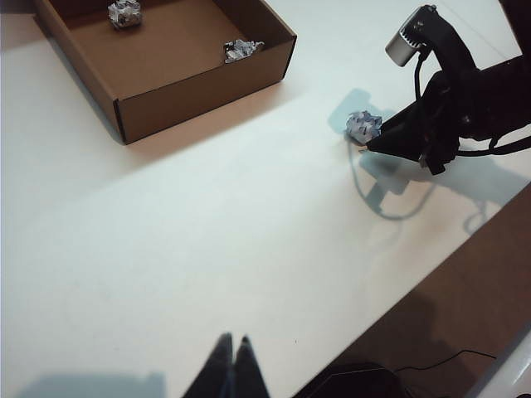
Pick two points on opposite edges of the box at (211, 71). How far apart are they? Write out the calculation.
Actual size ≈ 22.2 cm
Endpoints: (77, 71), (285, 71)
Size in the image = 285 - 77 = 208 px
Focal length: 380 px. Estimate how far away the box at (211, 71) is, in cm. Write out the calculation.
Distance from the camera = focal length × actual size / size in the image = 380 × 22.2 / 208 = 40.6 cm
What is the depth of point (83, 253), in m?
0.323
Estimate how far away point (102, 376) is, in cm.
28.5
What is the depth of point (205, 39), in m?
0.467
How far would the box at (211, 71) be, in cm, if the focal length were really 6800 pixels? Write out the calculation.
Distance from the camera = focal length × actual size / size in the image = 6800 × 22.2 / 208 = 725.8 cm
